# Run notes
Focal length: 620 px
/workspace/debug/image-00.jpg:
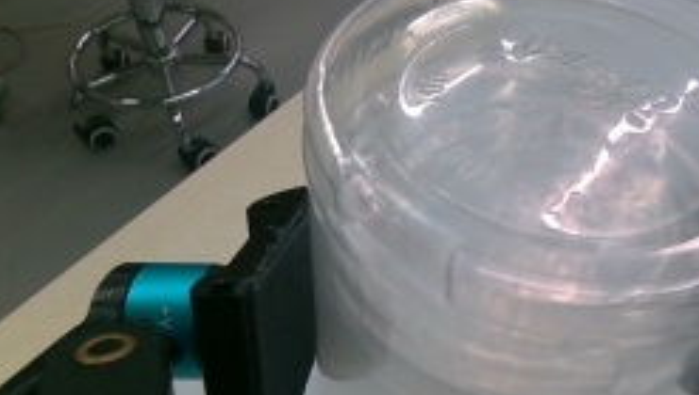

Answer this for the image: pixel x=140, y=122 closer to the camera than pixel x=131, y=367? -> no
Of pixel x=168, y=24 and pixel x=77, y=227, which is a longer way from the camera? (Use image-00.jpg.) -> pixel x=168, y=24
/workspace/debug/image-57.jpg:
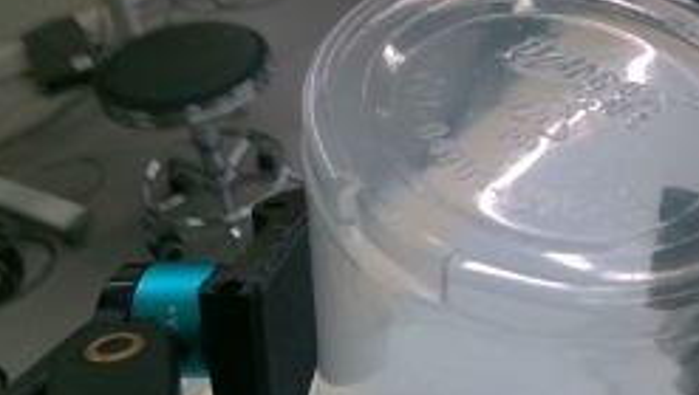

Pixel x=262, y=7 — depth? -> 2.32 m
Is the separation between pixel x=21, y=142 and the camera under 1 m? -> no
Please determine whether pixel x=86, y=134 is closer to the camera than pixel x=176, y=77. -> no
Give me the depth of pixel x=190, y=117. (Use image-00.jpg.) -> 1.32 m
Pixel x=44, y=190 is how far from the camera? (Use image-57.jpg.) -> 1.66 m
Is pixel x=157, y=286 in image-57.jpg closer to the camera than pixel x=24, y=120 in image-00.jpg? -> yes
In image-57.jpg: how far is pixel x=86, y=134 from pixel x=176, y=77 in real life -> 0.81 m
